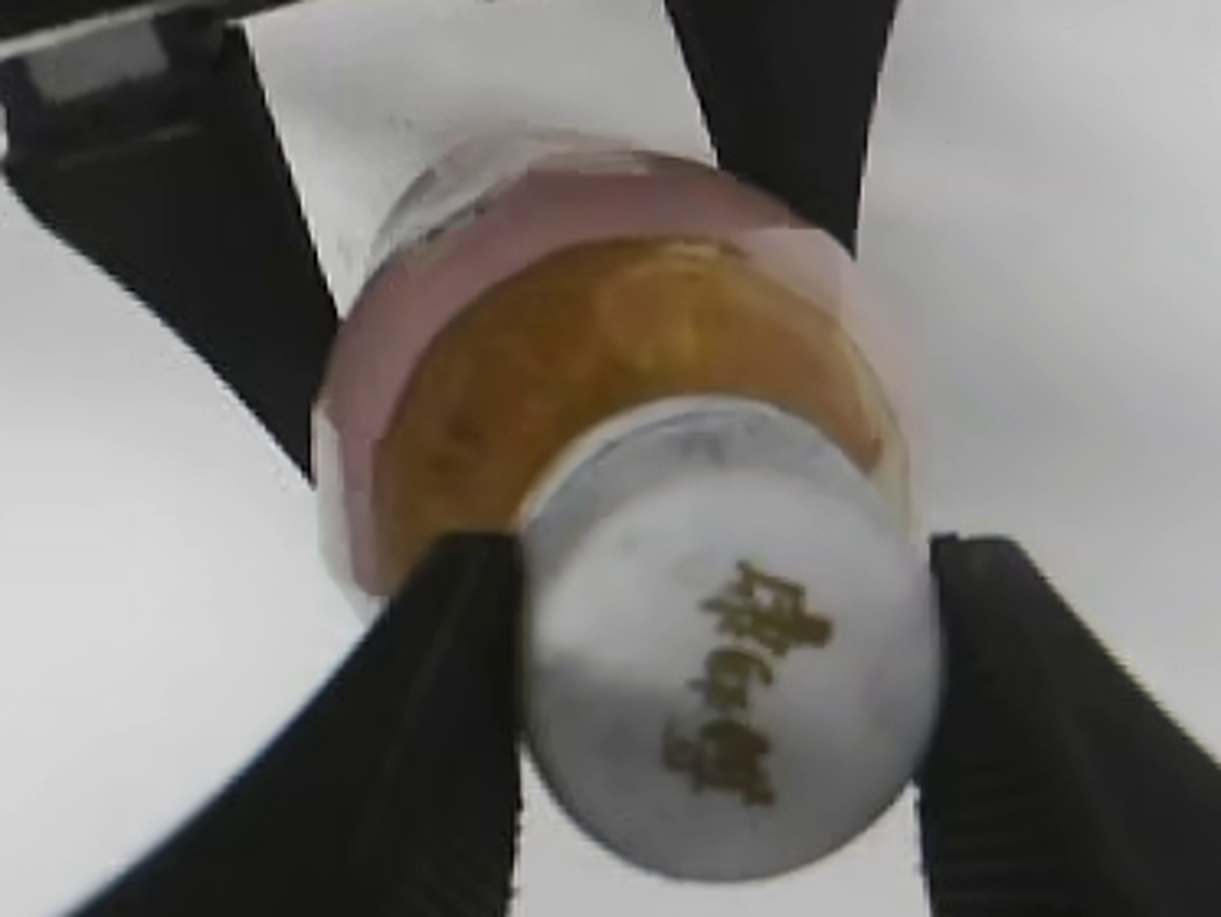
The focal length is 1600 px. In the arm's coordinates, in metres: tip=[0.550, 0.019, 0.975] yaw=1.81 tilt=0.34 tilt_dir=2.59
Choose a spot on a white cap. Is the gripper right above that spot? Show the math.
White cap: pixel (728, 702)
Going straight down, the gripper lands at: (729, 663)
Gap right in the image ≈ -0.003 m
Gap up in the image ≈ 0.001 m
Image right, in the arm's axes = (cos(yaw), sin(yaw)) = (cos(1.81), sin(1.81)) = (-0.237, 0.972)
Image up, in the arm's axes = (-sin(yaw), cos(yaw)) = (-0.972, -0.237)
Move = gap right * image right + gap up * image up = -0.003 * (-0.237, 0.972) + 0.001 * (-0.972, -0.237) = (0.000, -0.003) m
Target = tip + move = (0.550, 0.019) + (0.000, -0.003) = (0.550, 0.016) m
Length of the move = sqrt(0.000^2 + (-0.003)^2) = 0.003 m
Lined up (within 0.02 m)? 0.003 < 0.02, so yes
